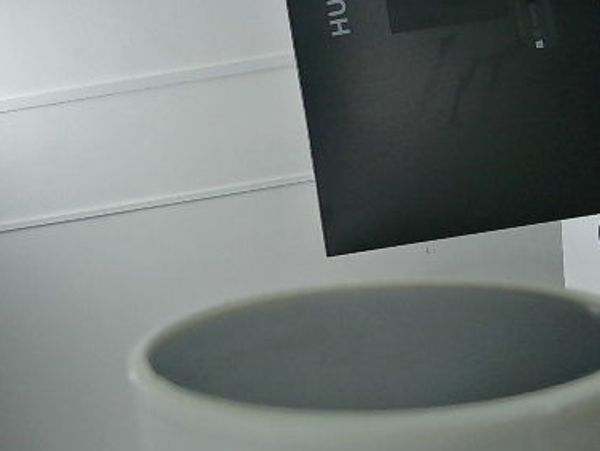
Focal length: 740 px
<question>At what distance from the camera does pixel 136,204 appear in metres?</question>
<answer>2.61m</answer>
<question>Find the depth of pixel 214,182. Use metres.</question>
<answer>2.61m</answer>
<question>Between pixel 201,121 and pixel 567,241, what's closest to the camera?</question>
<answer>Pixel 567,241</answer>
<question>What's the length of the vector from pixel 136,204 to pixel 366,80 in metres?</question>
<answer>1.99m</answer>
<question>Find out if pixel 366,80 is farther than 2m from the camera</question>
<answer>No</answer>
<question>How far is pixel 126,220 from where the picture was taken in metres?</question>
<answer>2.62m</answer>
